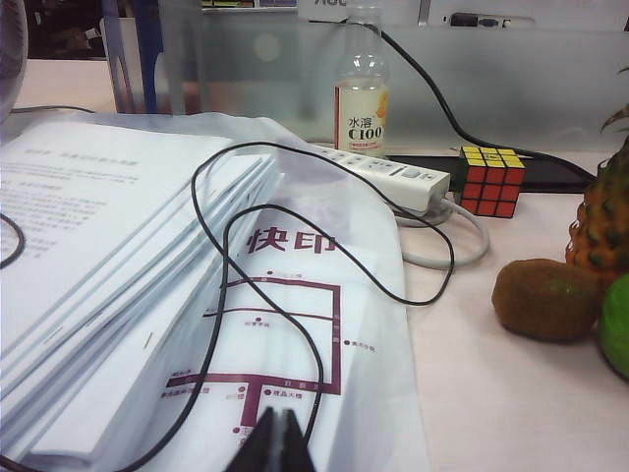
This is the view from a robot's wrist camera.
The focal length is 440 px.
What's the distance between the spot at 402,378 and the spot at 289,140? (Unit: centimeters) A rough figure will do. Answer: 28 centimeters
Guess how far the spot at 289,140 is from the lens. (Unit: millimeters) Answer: 473 millimeters
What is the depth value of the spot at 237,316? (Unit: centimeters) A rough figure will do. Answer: 30 centimeters
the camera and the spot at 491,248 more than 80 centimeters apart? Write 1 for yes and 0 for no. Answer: 0
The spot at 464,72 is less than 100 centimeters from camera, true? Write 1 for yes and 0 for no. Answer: 1
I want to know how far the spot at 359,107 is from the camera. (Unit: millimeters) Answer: 531 millimeters
